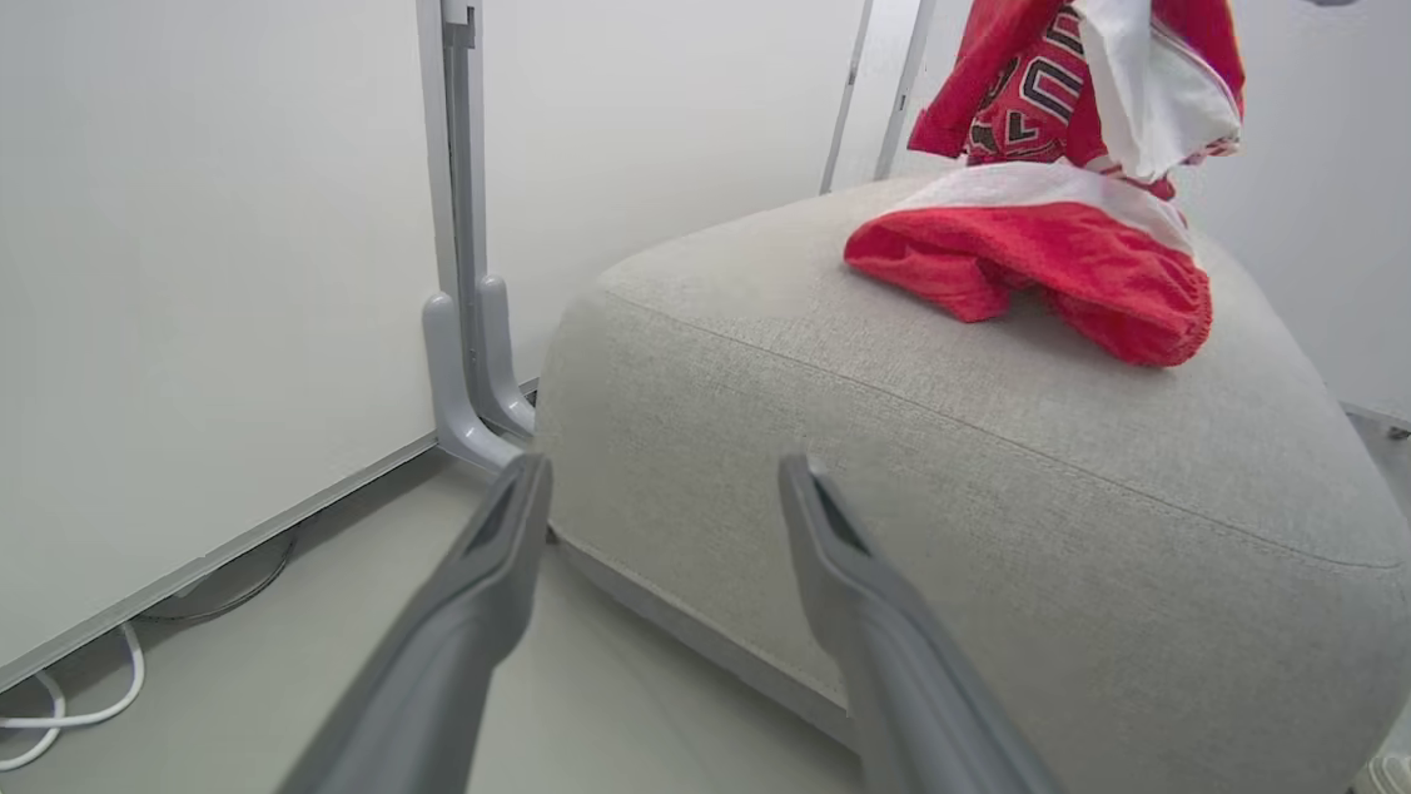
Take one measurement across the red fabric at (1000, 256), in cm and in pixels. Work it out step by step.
Actual size ≈ 20.1 cm
Opposite edges: (865, 223), (1210, 309)
Size in the image = sqrt((1210 - 865)^2 + (309 - 223)^2) = 356 px
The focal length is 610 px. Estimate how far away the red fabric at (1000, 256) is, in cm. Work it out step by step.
Depth = focal length * actual size / size in the image = 610 * 20.1 / 356 = 34.4 cm
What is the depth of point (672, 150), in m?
0.90
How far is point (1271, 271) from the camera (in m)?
1.08
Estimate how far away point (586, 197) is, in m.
0.78
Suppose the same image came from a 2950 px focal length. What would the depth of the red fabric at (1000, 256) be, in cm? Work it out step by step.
Depth = focal length * actual size / size in the image = 2950 * 20.1 / 356 = 166.6 cm
